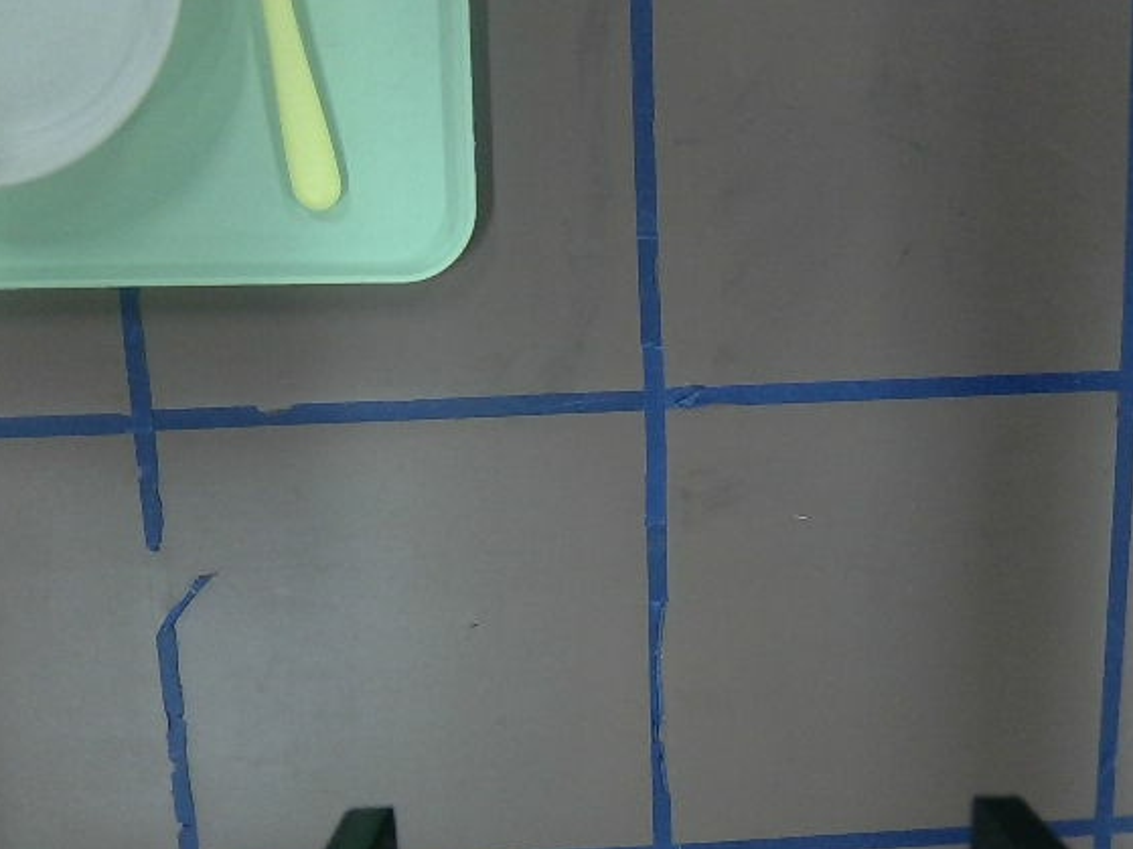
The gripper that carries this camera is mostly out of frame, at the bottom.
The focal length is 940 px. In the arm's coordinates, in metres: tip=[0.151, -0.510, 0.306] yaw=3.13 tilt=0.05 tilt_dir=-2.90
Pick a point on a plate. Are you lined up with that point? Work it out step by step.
Plate: at (61, 67)
Spot straight below the gripper: (606, 545)
Offset right in the image ≈ -0.238 m
Offset up in the image ≈ 0.224 m
Image right, in the arm's axes = (cos(yaw), sin(yaw)) = (cos(3.13), sin(3.13)) = (-1.000, 0.012)
Image up, in the arm's axes = (-sin(yaw), cos(yaw)) = (-0.012, -1.000)
Move = offset right * image right + offset up * image up = -0.238 * (-1.000, 0.012) + 0.224 * (-0.012, -1.000) = (0.235, -0.227) m
New position = tip + move = (0.151, -0.510) + (0.235, -0.227) = (0.386, -0.737) m
Length of the move = sqrt(0.235^2 + (-0.227)^2) = 0.327 m
Lined up (within 0.02 m)? 0.327 >= 0.02, so no
